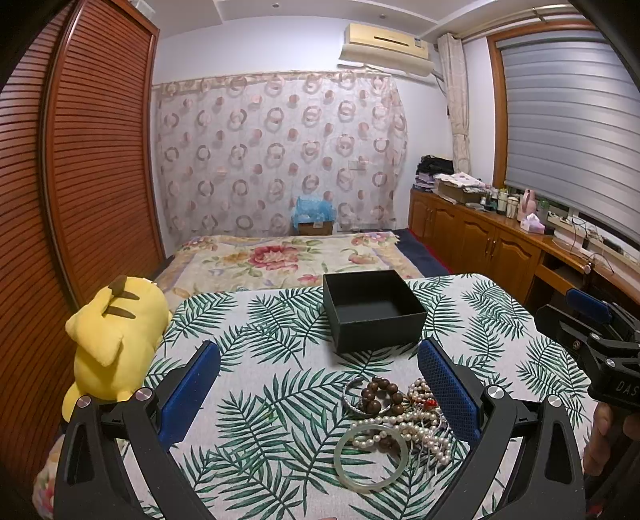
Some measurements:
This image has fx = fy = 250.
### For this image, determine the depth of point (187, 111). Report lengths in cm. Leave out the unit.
157.2

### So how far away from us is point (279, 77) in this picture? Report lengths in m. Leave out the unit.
1.604

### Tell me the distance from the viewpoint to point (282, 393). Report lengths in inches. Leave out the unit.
10.4

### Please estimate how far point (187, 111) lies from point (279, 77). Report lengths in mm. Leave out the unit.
849

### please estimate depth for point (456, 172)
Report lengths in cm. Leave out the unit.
187.8

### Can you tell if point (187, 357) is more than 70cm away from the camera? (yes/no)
no

